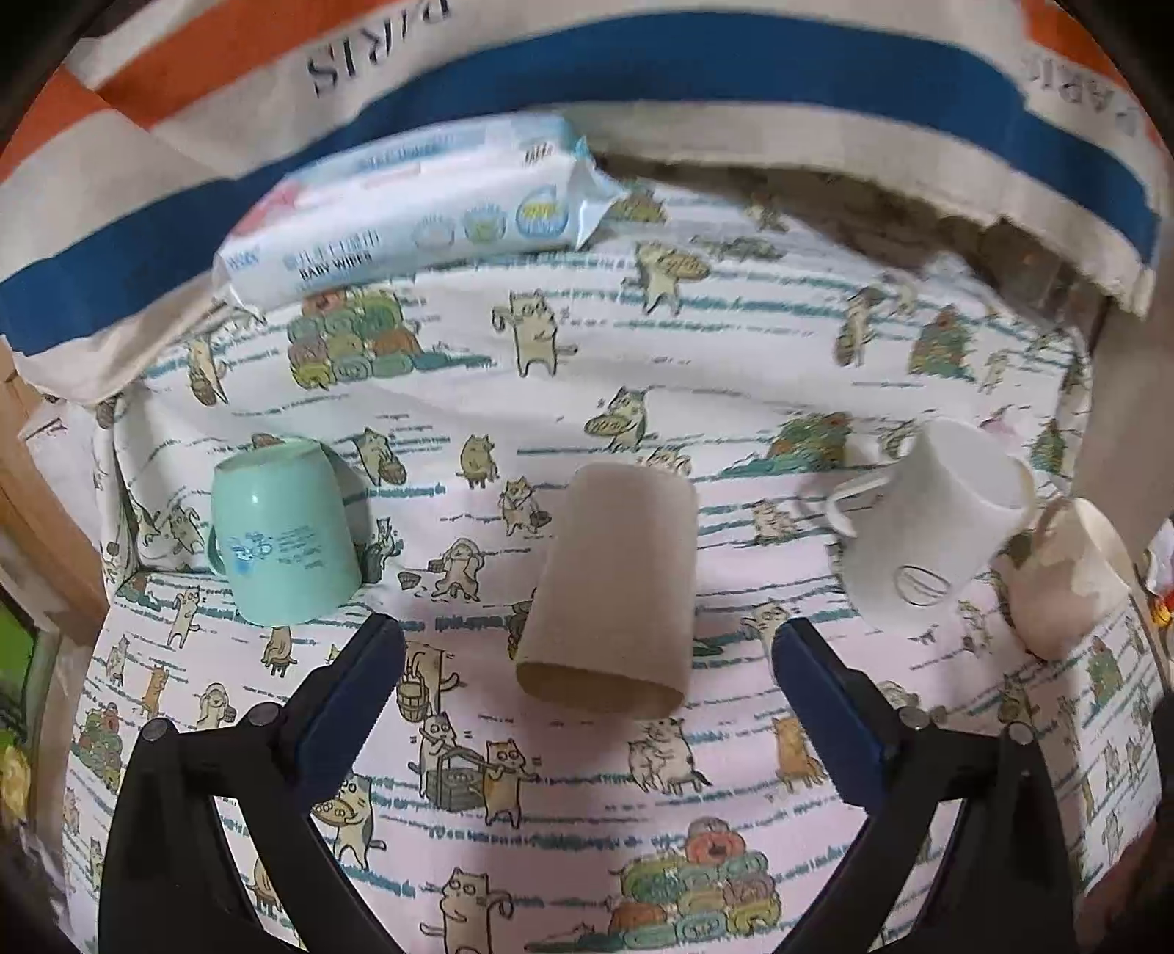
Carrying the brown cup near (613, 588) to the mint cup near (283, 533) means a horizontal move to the left in the frame.
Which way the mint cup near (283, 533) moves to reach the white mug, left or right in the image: right.
